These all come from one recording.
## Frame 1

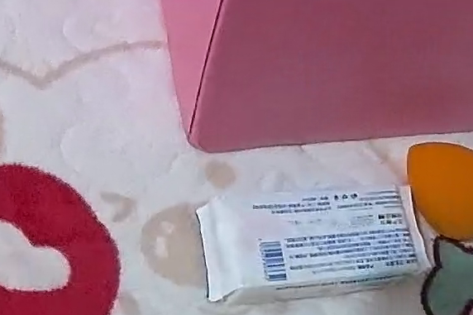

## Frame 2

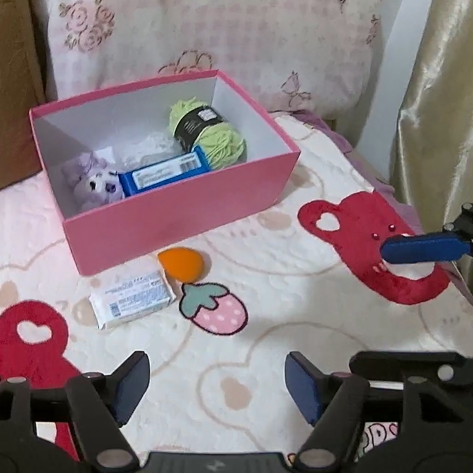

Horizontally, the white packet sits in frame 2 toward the left.
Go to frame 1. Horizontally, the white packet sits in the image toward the right.
